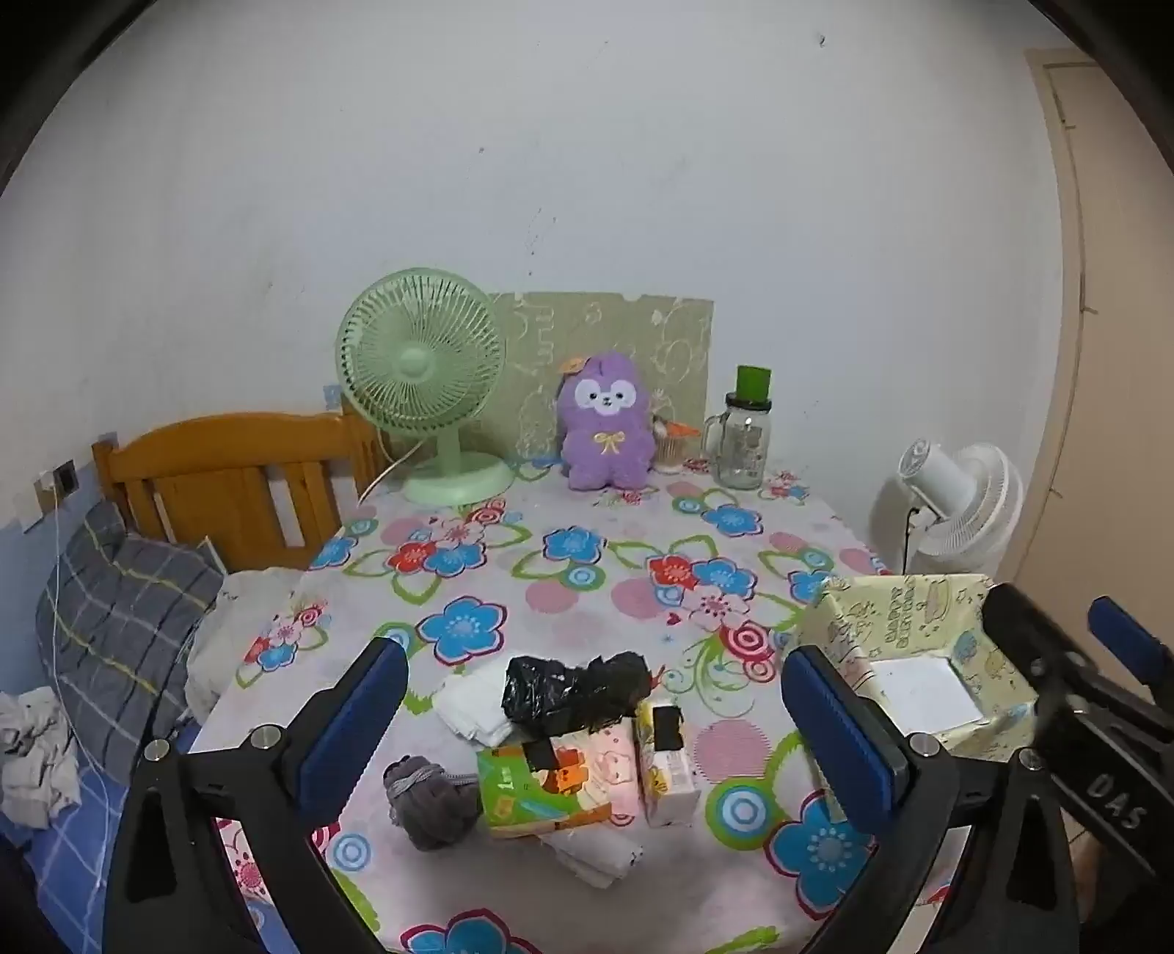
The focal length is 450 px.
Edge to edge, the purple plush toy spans 5.0 inches.
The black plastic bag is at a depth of 9.9 inches.
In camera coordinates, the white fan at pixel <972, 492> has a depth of 25.0 inches.
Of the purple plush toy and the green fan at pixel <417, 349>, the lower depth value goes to the green fan.
